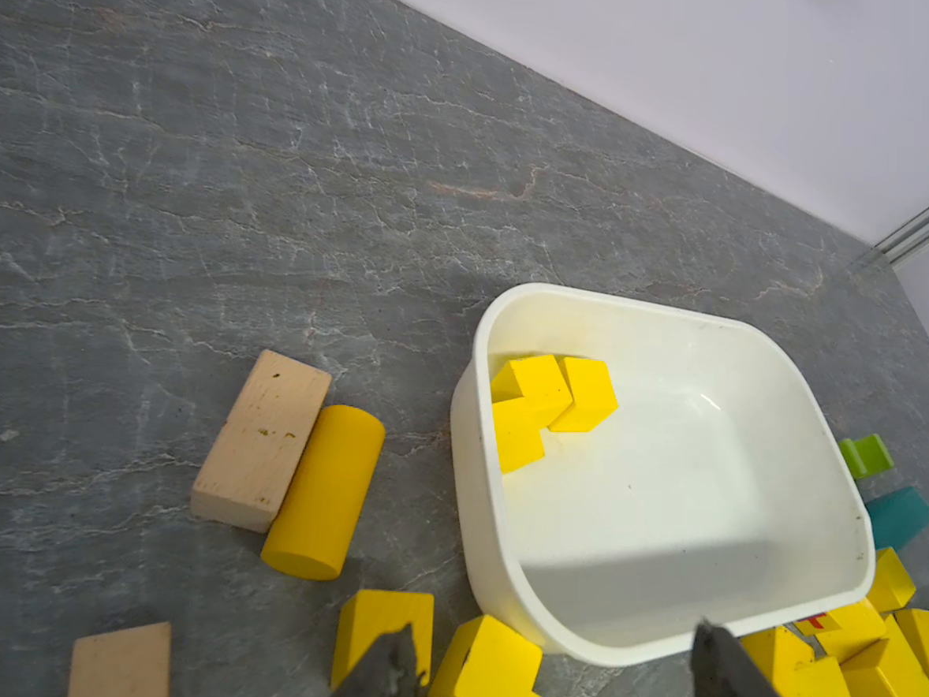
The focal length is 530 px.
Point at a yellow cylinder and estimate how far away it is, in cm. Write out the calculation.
Position in the image: (311, 527)
Opposite edges: (292, 480), (362, 506)
Size in pixels = √((362 - 292)² + (506 - 480)²) = 75 px
Physical size ≈ 2.8 cm
Depth = focal length · physical size / size in pixels = 530 · 2.8 / 75 = 19.8 cm
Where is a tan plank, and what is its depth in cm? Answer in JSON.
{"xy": [238, 490], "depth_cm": 19.2}
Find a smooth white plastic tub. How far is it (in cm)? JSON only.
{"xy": [690, 513], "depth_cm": 33.5}
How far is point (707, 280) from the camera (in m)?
0.488
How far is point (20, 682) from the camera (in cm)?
16.4
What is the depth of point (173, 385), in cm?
22.4
